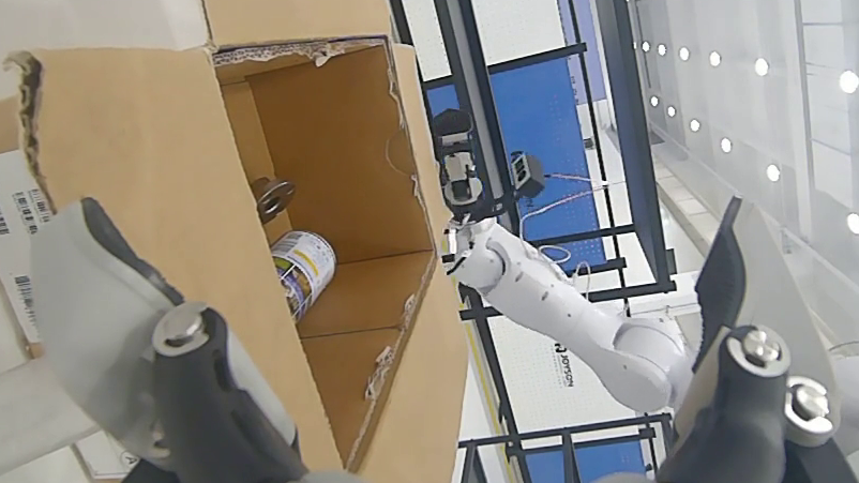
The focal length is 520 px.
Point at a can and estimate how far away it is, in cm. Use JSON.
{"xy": [303, 260], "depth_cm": 44.6}
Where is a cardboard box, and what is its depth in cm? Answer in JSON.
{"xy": [299, 88], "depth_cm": 51.8}
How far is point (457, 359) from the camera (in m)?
0.515
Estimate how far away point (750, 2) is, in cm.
544.3
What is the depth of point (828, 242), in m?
5.167
